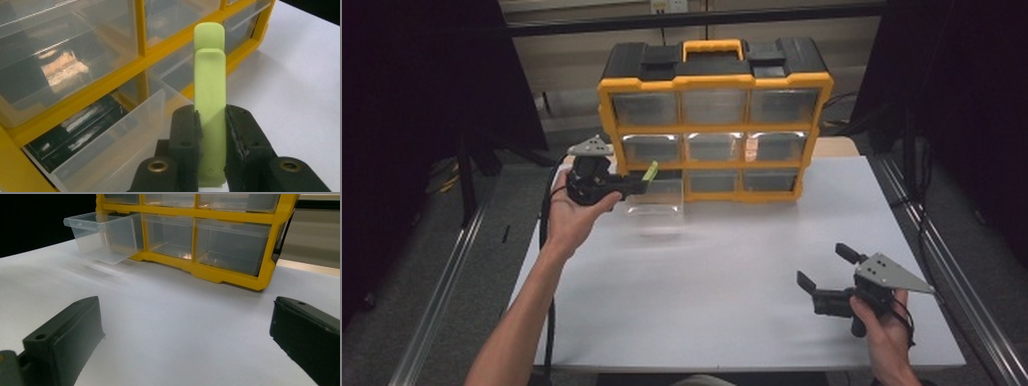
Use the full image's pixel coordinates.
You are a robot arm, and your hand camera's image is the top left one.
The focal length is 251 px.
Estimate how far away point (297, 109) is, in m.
0.365
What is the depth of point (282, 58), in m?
0.437
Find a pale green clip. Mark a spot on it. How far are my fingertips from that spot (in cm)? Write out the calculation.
Where the fingertips would meet: at (207, 127), depth ≈ 11.4 cm
Pale green clip: at (212, 104), depth ≈ 9.0 cm
Ahead = object depth − fingertip depth = 9.0 − 11.4 = -2.4 cm
Right of the fingertips ≈ 0.0 cm
Down from the fingertips ≈ -1.0 cm
Distance = √(ahead² + right² + down²) = √((-2.4)² + 0.0² + (-1.0)²) = 2.6 cm
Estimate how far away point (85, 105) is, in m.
0.195
